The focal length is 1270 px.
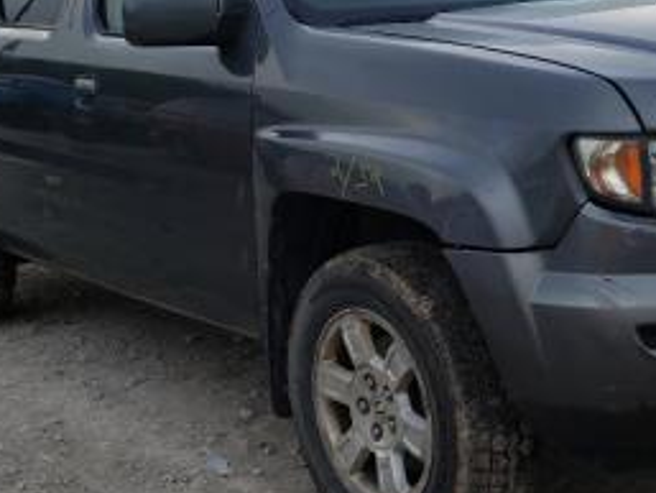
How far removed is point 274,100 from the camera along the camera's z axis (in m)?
3.29

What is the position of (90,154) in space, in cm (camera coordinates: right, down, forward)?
(-75, -30, 420)

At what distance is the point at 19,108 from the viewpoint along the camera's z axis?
463 centimetres

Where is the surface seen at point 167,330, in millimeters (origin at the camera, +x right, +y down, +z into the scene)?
(-664, 352, 5447)

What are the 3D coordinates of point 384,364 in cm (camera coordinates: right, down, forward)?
(14, 28, 306)

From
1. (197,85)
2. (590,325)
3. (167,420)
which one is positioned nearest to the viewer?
(590,325)

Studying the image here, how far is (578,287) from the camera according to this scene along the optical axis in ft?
8.25

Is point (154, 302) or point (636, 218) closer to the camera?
point (636, 218)

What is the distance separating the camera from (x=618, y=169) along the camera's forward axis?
253 cm

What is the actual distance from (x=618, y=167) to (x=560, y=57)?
0.33 meters

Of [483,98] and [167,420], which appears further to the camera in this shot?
[167,420]

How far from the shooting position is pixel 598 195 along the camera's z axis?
254cm

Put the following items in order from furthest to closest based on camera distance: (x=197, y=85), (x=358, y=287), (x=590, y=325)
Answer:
(x=197, y=85) > (x=358, y=287) > (x=590, y=325)

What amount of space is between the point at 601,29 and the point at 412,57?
47 centimetres

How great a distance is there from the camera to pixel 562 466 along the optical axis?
3.62 m

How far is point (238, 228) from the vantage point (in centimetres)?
353

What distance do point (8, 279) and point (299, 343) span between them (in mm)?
2668

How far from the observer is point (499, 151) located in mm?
2648

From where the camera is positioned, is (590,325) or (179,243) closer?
(590,325)

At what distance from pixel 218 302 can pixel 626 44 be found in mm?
1493

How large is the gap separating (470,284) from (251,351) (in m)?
2.51

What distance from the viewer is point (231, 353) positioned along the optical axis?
16.6 ft

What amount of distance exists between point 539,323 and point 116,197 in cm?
192
